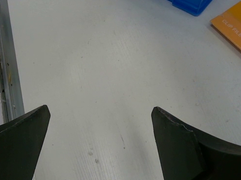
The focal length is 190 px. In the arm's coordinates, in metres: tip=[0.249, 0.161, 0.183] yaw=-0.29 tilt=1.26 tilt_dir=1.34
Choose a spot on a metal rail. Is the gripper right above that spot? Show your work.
Metal rail: pixel (0, 43)
Going straight down, the gripper lands at: (122, 138)
Error right in the image ≈ -0.274 m
Error up in the image ≈ 0.212 m
Image right, in the arm's axes = (cos(yaw), sin(yaw)) = (cos(-0.29), sin(-0.29)) = (0.958, -0.286)
Image up, in the arm's axes = (-sin(yaw), cos(yaw)) = (0.286, 0.958)
Move = error right × image right + error up × image up = -0.274 × (0.958, -0.286) + 0.212 × (0.286, 0.958) = (-0.202, 0.281) m
New position = tip + move = (0.249, 0.161) + (-0.202, 0.281) = (0.047, 0.442) m
Length of the move = √((-0.202)² + 0.281²) = 0.346 m
Lined up (within 0.02 m)? 0.346 ≥ 0.02, so no
